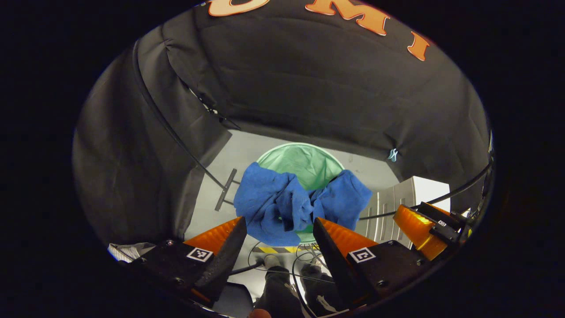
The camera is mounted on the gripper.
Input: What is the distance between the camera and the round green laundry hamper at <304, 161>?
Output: I'd say 0.544 meters.
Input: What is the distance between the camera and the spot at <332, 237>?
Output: I'd say 0.098 meters.
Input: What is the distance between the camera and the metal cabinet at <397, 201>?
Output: I'd say 0.421 meters.
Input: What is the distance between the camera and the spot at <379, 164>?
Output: I'd say 0.963 meters.
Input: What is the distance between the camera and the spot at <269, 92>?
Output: I'd say 0.645 meters.
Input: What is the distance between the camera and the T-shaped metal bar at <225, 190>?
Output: I'd say 0.791 meters.
